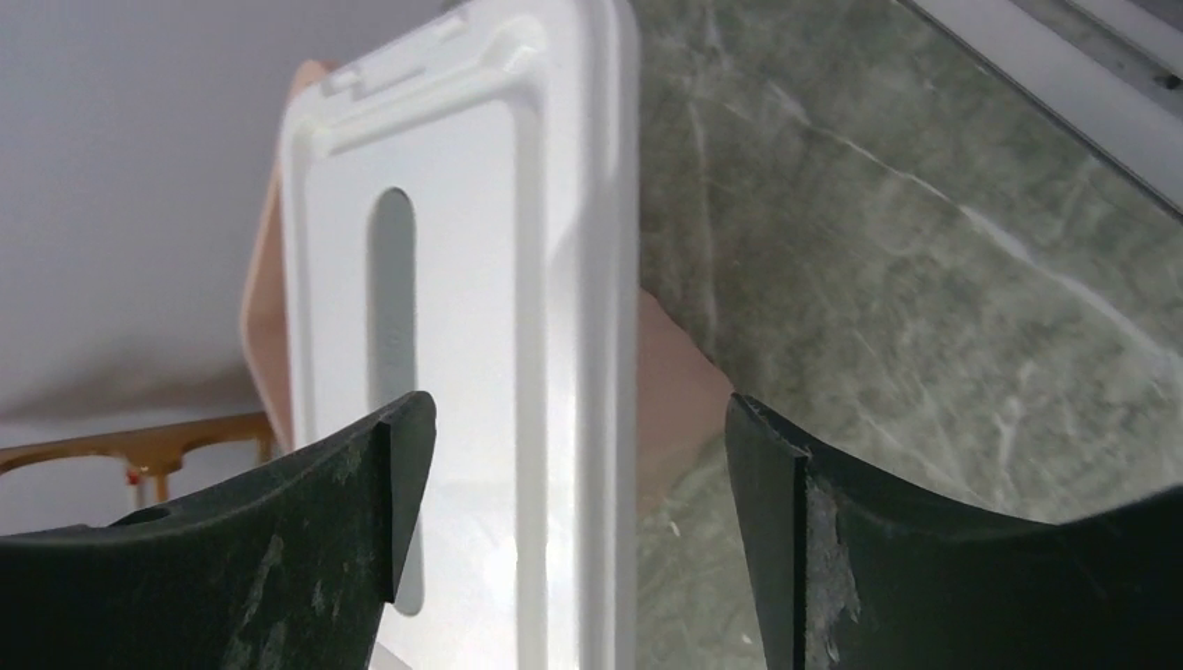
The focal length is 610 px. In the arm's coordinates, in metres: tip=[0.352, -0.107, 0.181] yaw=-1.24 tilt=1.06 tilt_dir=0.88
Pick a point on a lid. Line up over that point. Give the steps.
Lid: pixel (458, 143)
Spot straight below the gripper: (852, 363)
Error right in the picture ≈ -0.074 m
Error up in the picture ≈ 0.081 m
Picture right, in the arm's axes = (cos(yaw), sin(yaw)) = (cos(-1.24), sin(-1.24)) = (0.325, -0.946)
Picture up, in the arm's axes = (-sin(yaw), cos(yaw)) = (0.946, 0.325)
Move = error right × picture right + error up × picture up = -0.074 × (0.325, -0.946) + 0.081 × (0.946, 0.325) = (0.053, 0.096) m
Target = tip + move = (0.352, -0.107) + (0.053, 0.096) = (0.405, -0.011) m
Distance to move = √(0.053² + 0.096²) = 0.110 m
Lined up before the move (within 0.02 m)? 0.110 ≥ 0.02, so no
